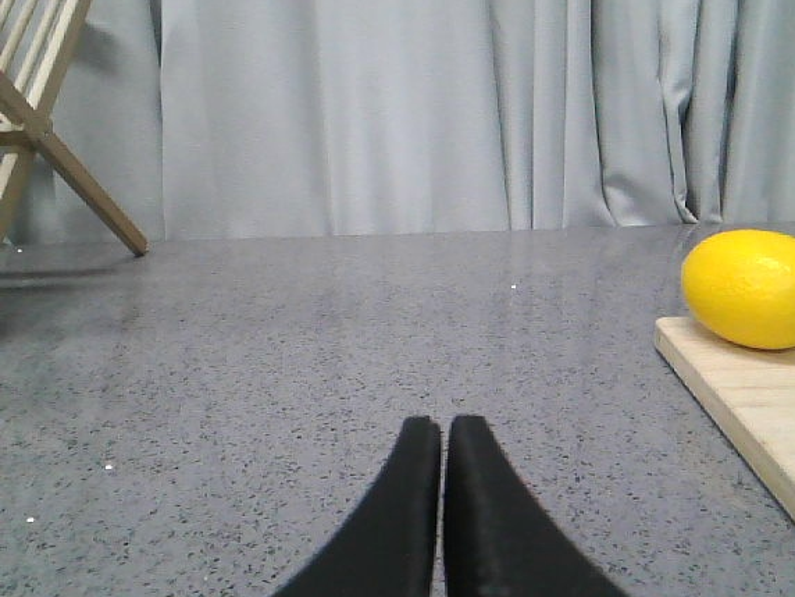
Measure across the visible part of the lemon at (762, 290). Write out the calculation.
True span ≈ 6.6 cm
Opposite edges: (762, 230), (762, 349)
Span in pixels = 349 − 230 = 119 px
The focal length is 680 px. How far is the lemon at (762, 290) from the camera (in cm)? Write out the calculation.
Depth = focal length × true span / span in pixels = 680 × 6.6 / 119 = 37.7 cm
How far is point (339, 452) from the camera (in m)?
0.330
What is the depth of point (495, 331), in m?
0.472
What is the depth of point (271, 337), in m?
0.475
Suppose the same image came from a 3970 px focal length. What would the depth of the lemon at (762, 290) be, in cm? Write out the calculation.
Depth = focal length × true span / span in pixels = 3970 × 6.6 / 119 = 220.2 cm
